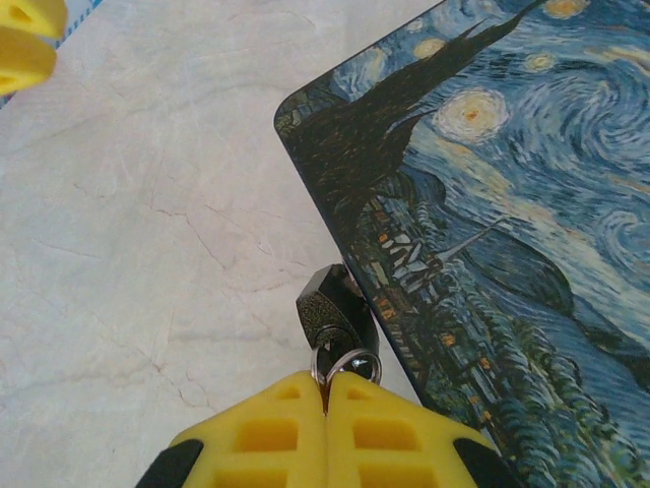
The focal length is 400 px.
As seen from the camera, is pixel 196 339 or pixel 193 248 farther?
pixel 193 248

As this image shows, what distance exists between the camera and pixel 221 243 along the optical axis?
0.250 metres

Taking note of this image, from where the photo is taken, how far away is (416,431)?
0.222ft

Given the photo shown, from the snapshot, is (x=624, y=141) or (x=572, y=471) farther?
(x=624, y=141)

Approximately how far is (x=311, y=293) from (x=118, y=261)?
216mm

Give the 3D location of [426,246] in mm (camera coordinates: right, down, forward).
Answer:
(30, 0, 114)

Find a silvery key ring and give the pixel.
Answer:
(350, 361)

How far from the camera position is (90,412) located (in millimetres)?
228

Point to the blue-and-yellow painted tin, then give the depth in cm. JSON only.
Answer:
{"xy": [508, 203], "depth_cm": 11.2}

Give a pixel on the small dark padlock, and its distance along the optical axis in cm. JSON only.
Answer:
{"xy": [327, 305], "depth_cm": 10.7}

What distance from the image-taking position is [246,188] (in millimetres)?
263

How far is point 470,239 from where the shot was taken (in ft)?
0.364

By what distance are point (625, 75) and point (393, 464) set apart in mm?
130

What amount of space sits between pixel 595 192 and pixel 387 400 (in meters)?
0.081

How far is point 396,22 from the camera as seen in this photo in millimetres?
284

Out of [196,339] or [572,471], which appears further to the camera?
[196,339]

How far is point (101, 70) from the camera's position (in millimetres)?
417

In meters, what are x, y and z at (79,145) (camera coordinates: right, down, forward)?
(-0.221, -0.092, 0.364)

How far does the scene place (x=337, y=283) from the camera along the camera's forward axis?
11.6cm

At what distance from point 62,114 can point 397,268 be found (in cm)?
43.1
